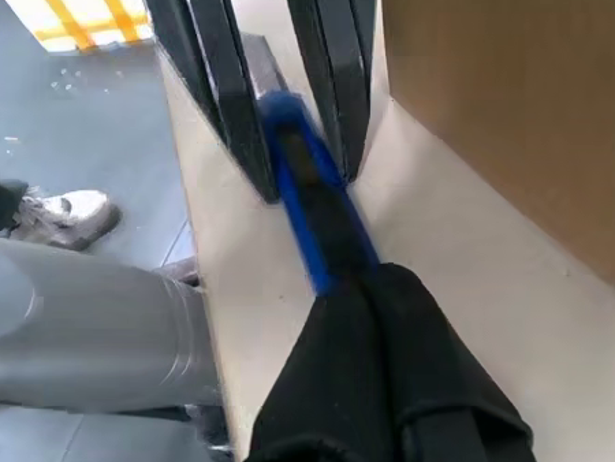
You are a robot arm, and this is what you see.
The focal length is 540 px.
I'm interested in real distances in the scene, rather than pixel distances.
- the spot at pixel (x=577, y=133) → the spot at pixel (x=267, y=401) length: 7.0 cm
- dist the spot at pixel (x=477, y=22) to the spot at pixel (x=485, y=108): 2.1 cm
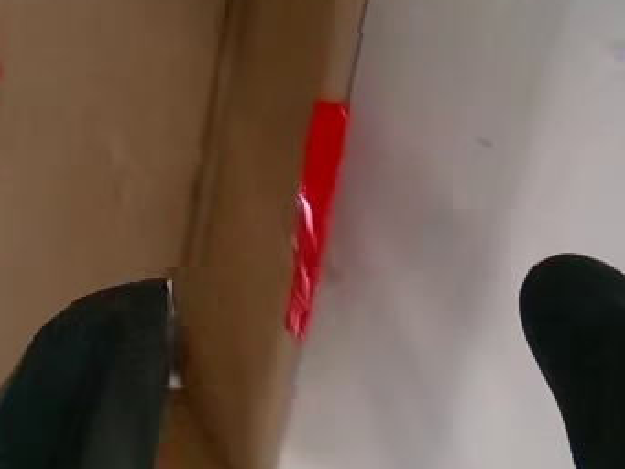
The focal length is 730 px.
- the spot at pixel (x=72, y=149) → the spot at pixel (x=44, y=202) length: 1.3 cm
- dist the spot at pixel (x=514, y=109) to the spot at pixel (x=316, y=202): 4.7 cm
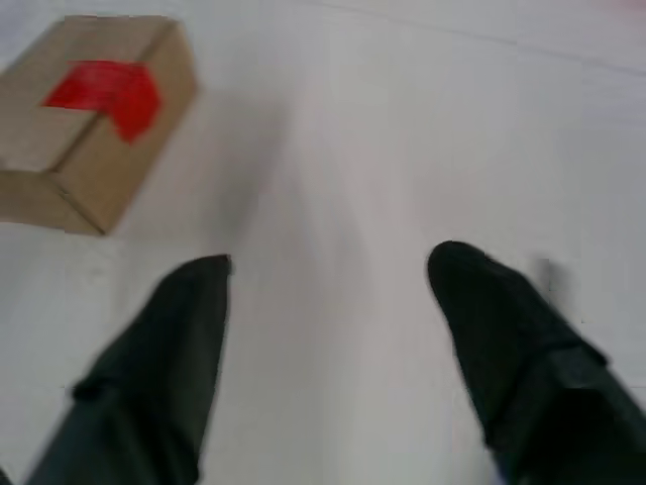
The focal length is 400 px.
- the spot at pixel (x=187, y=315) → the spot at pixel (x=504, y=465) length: 6.1 cm
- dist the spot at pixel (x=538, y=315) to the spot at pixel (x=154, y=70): 27.5 cm
